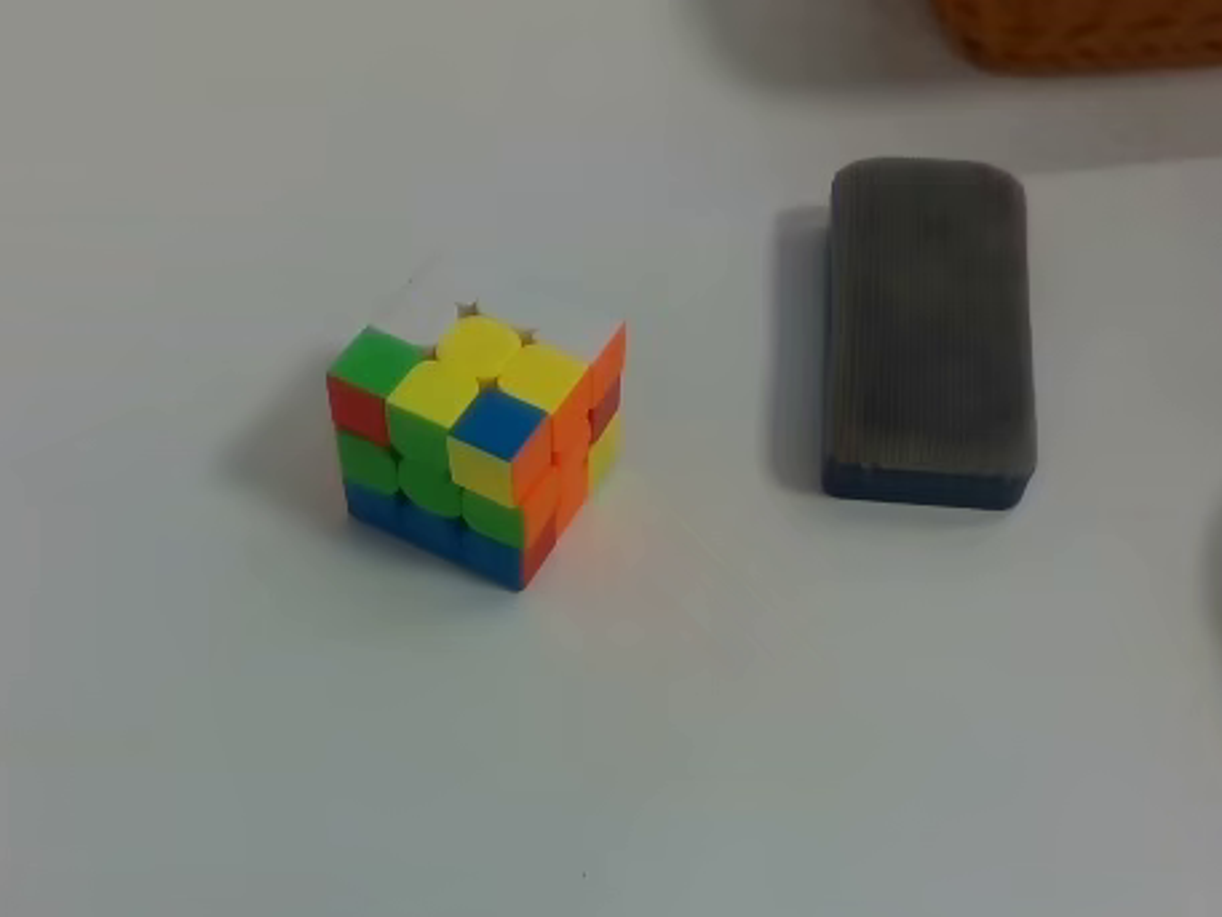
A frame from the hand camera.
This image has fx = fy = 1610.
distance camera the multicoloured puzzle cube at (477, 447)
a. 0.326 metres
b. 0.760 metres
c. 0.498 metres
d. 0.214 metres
a
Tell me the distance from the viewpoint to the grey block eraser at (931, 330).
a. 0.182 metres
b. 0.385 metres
b
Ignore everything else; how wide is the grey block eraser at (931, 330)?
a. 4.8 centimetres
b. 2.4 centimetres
a
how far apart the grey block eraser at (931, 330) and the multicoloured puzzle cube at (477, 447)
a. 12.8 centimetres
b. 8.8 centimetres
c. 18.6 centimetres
a
